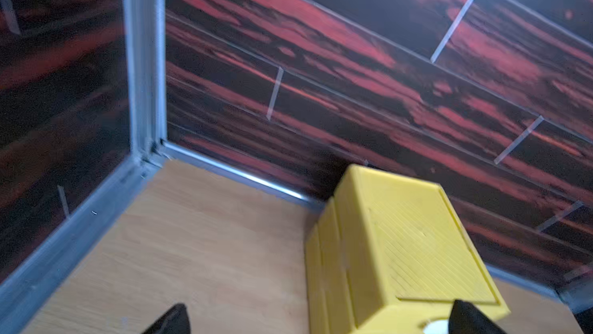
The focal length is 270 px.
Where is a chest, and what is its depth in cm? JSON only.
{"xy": [401, 252], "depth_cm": 33.2}
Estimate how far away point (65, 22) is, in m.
0.318
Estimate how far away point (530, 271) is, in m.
0.717
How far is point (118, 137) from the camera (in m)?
0.492
